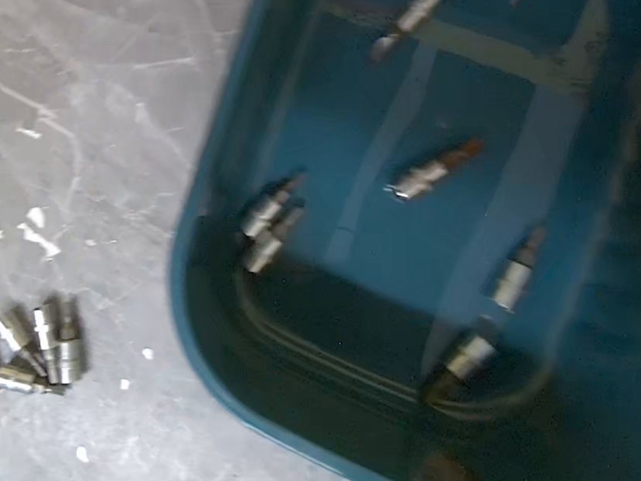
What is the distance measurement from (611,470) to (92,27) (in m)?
0.25

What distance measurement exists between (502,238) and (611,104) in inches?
2.53

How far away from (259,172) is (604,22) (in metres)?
0.15

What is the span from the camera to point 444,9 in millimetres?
235

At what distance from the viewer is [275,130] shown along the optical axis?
0.760ft

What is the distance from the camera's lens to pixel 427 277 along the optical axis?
244 mm

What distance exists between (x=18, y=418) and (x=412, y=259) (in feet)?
0.65

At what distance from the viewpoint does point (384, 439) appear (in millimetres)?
213

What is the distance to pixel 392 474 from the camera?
189 millimetres

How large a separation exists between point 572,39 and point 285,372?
17.1 centimetres

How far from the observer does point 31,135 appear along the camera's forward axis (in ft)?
0.74

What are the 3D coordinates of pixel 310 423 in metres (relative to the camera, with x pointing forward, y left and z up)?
(0.194, 0.006, -0.058)

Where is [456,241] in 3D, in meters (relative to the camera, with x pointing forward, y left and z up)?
(0.244, -0.052, 0.001)

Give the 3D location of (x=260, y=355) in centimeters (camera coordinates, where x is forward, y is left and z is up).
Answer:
(22.6, 2.6, -4.4)

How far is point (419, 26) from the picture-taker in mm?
235

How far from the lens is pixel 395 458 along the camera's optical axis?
200 millimetres

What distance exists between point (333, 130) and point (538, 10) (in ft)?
0.30

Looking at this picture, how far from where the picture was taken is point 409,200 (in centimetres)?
24.0
